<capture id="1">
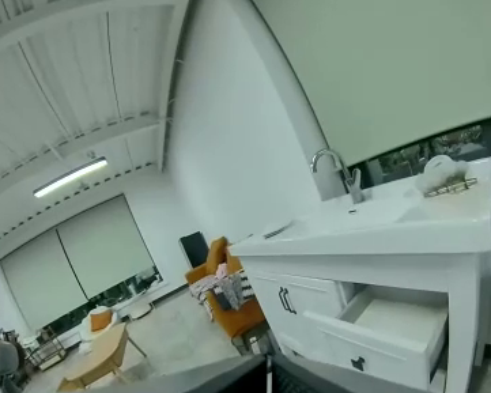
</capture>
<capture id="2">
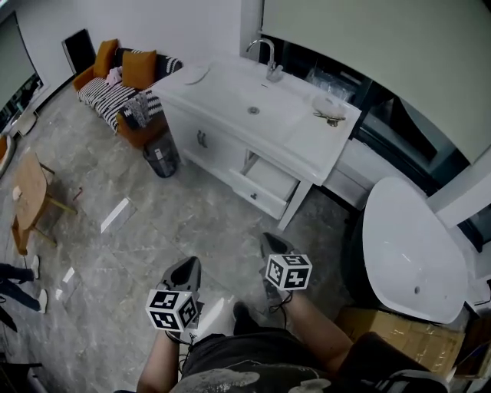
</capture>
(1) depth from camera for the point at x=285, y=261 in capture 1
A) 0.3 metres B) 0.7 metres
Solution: B)
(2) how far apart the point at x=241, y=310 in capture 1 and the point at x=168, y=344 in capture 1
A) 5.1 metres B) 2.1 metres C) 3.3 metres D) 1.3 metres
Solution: D)
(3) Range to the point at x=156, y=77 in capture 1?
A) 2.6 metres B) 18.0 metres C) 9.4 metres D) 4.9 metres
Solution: A)
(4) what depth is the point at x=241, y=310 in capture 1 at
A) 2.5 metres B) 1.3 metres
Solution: B)
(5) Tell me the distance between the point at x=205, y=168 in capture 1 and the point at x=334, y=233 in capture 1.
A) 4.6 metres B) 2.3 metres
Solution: B)
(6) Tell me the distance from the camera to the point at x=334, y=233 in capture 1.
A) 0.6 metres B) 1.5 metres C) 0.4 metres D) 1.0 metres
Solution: C)
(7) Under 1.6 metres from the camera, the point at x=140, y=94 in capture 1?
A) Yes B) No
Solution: B)
